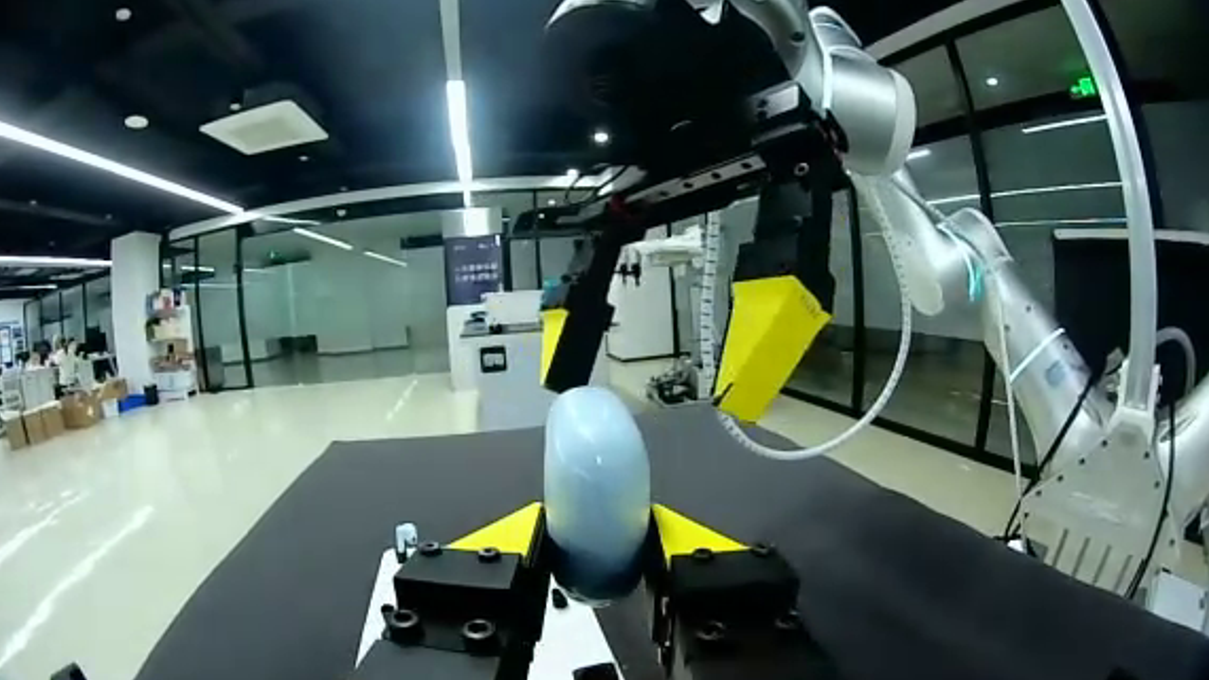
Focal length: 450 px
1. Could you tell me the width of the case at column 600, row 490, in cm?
2.4 cm
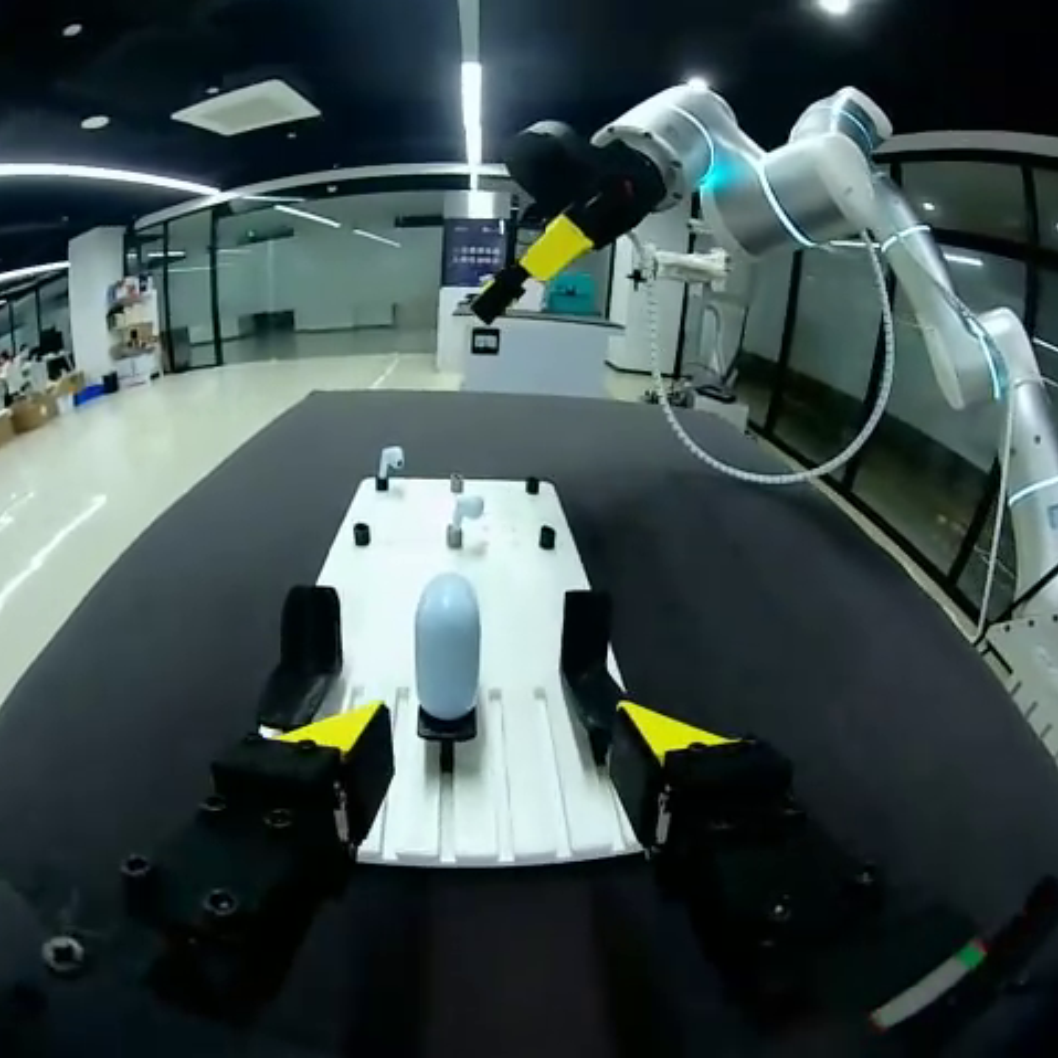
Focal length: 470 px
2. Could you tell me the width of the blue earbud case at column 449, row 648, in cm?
2.2 cm
